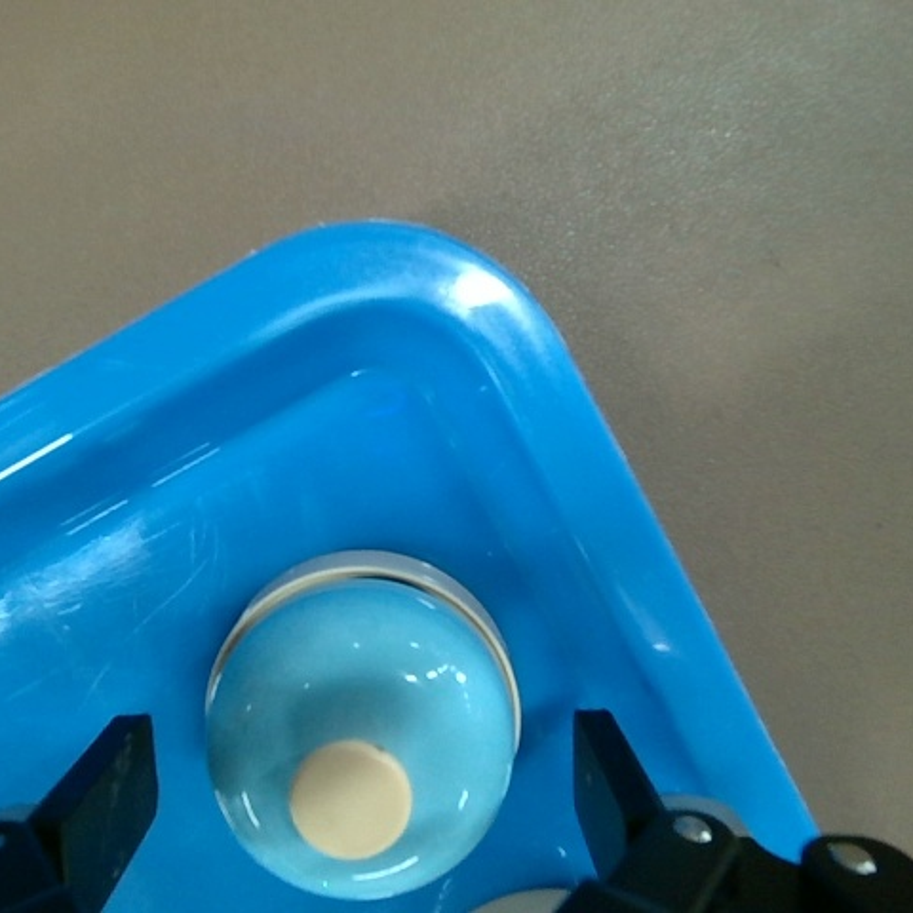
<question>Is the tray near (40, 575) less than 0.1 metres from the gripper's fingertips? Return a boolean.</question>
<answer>True</answer>
